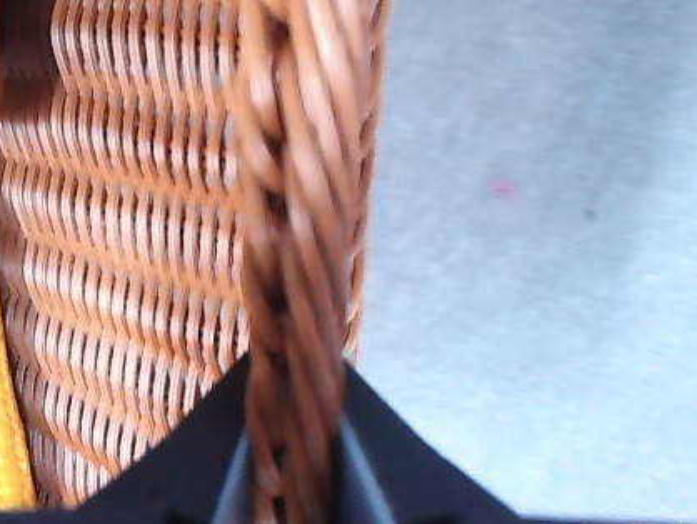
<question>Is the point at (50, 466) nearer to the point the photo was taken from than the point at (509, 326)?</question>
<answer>yes</answer>
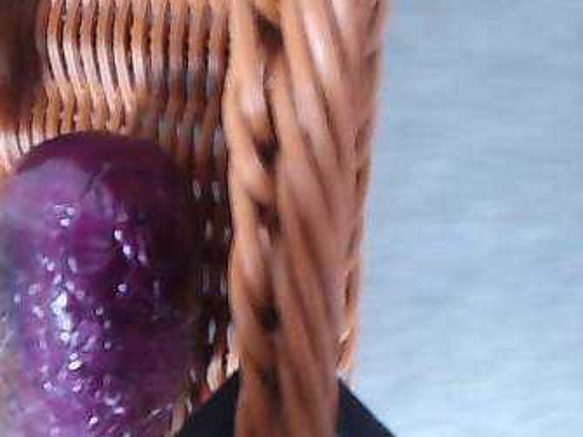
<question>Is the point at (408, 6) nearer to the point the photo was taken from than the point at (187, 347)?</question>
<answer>no</answer>
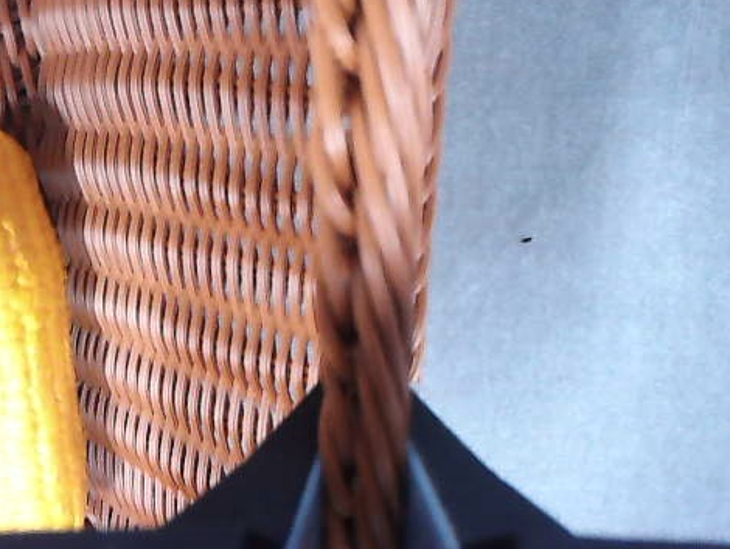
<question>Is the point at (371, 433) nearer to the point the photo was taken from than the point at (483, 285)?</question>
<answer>yes</answer>
